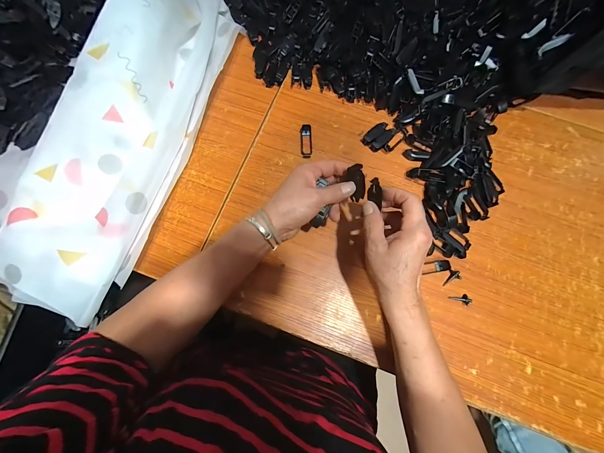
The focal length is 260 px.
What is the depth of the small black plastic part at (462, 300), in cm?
37.9
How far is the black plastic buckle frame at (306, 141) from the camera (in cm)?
43.3
